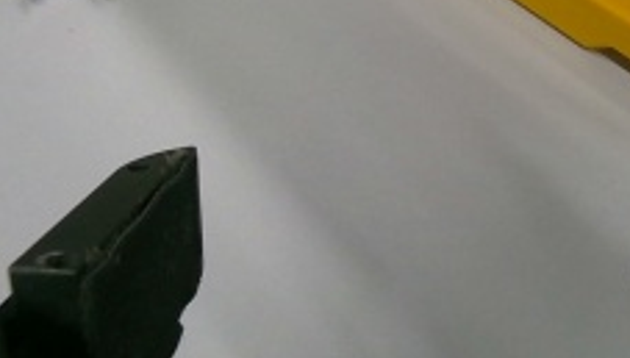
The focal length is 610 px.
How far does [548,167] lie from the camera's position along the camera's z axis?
198 mm

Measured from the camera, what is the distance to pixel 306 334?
18.0 cm

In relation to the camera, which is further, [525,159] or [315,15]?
[315,15]

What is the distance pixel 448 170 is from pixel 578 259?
5.0cm

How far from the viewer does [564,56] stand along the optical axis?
22.0 centimetres

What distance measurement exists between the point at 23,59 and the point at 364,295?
166mm

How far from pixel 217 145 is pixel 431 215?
78mm

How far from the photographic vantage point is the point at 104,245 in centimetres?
7.3

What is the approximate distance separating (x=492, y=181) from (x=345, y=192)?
49 mm

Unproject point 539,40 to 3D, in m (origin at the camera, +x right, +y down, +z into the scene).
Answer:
(0.088, -0.054, 0.225)

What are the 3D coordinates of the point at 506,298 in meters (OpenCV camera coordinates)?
(0.057, 0.035, 0.178)

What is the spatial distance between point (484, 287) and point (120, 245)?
13.2 cm

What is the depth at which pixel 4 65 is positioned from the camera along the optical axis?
245 mm

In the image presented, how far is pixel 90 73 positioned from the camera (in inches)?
9.36

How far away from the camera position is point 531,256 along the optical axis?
184mm

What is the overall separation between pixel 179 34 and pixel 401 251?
0.126 m

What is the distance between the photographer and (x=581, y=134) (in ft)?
0.667

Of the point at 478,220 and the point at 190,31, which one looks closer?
the point at 478,220

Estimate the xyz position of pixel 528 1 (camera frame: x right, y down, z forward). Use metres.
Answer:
(0.085, -0.071, 0.230)

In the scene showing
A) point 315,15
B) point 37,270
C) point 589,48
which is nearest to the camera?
point 37,270

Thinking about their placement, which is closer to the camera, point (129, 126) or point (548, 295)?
point (548, 295)

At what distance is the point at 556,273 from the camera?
0.180 m

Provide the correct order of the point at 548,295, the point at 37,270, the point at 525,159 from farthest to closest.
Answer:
the point at 525,159, the point at 548,295, the point at 37,270
